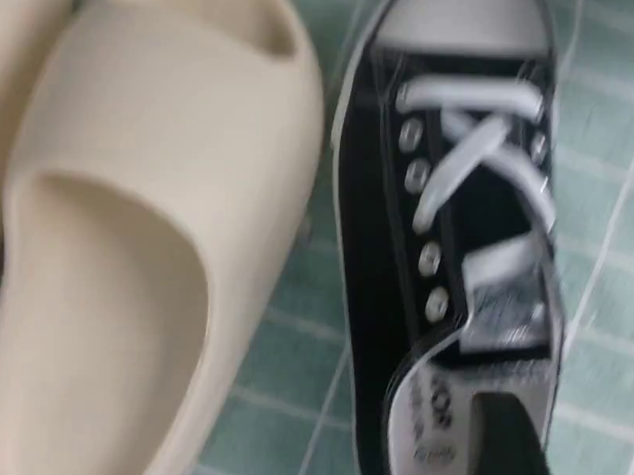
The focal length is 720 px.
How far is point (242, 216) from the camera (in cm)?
27.4
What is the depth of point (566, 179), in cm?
33.8
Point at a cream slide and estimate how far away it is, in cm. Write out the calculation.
Location: (167, 150)
Opposite edges: (4, 204), (270, 293)
Size in the image = √((270 - 4)² + (293 - 204)²) = 280 px
Actual size ≈ 10.7 cm
Depth = focal length · actual size / size in the image = 720 · 10.7 / 280 = 27.5 cm
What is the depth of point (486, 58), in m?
0.278
